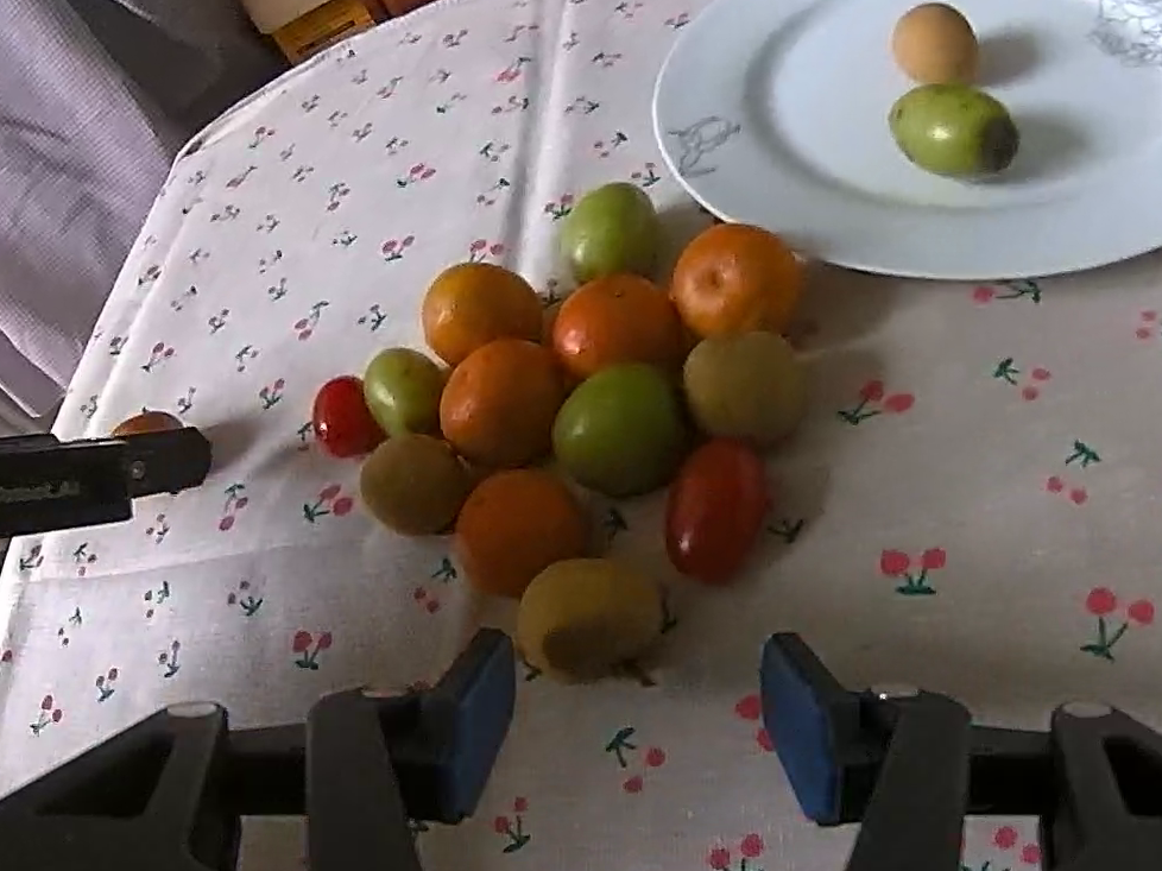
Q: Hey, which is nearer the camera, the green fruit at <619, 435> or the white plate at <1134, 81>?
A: the green fruit
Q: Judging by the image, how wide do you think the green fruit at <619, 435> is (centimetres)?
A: 3.1cm
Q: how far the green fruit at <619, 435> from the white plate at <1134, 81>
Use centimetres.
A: 19.9cm
